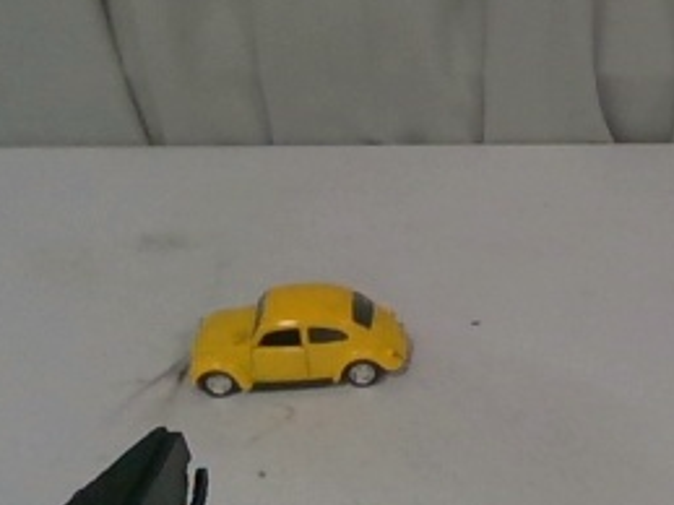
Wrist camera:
How far from the camera would you say the point at [368, 154] is? Reply in plain English.
Depth: 68.2 cm.
Give me the range from the camera to the toy at pixel [303, 337]. Reply in plain English.
47.4 cm from the camera.
Which has the larger depth value, the point at [487, 501] or the point at [199, 245]? Reply in plain English.
The point at [199, 245] is further away.
Range to the point at [305, 191]? Reply in plain English.
The camera is 65.6 cm from the point at [305, 191].
How far is the point at [243, 443] from me, looking through this camera? Reply in plain English.
Around 47.8 cm.
Range to the point at [631, 443]? Reply in plain English.
Approximately 45.4 cm.
Compute the depth of the point at [134, 409] in camera coordinates. Reply in plain English.
The camera is 50.4 cm from the point at [134, 409].
